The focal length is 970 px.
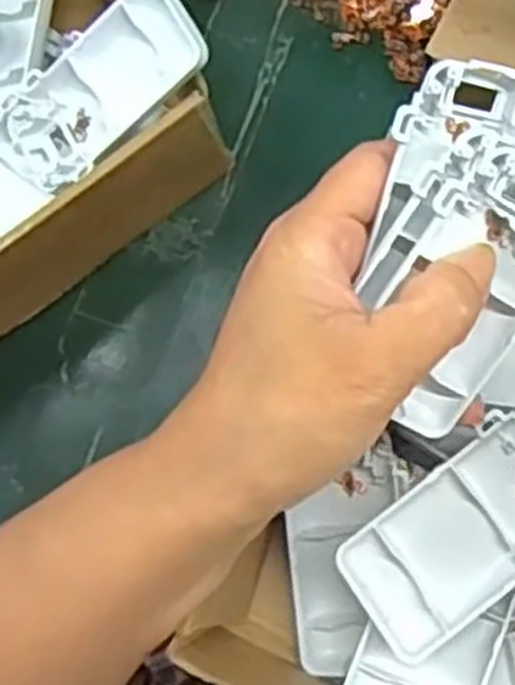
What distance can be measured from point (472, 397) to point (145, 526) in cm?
10.7

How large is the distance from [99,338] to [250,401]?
16.8 cm

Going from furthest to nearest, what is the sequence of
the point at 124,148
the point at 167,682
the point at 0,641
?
1. the point at 167,682
2. the point at 124,148
3. the point at 0,641

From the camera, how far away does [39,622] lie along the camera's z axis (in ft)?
1.045

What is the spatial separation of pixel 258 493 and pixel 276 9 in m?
0.261

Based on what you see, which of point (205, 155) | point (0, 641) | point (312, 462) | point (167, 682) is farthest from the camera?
point (167, 682)

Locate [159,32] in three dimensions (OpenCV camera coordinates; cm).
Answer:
(-3.9, -12.1, 37.2)

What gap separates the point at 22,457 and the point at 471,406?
0.213m

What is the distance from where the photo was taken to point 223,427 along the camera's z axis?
0.960ft

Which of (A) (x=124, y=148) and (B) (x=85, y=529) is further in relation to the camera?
(A) (x=124, y=148)

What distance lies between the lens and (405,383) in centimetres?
28.0

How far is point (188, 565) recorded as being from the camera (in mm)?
314

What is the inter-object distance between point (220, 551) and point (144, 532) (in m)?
0.028

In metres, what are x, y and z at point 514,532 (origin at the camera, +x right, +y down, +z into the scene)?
(0.089, 0.065, 0.338)

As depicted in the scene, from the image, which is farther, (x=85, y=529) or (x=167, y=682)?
(x=167, y=682)

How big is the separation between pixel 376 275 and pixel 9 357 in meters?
0.205

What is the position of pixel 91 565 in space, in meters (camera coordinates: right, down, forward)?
(-0.047, 0.064, 0.309)

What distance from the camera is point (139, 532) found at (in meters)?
0.302

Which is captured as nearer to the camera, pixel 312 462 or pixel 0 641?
pixel 312 462

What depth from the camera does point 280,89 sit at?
447 millimetres

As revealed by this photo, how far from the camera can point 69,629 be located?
316mm

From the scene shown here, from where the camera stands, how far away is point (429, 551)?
1.132ft

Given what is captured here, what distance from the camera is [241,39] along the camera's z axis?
0.452m
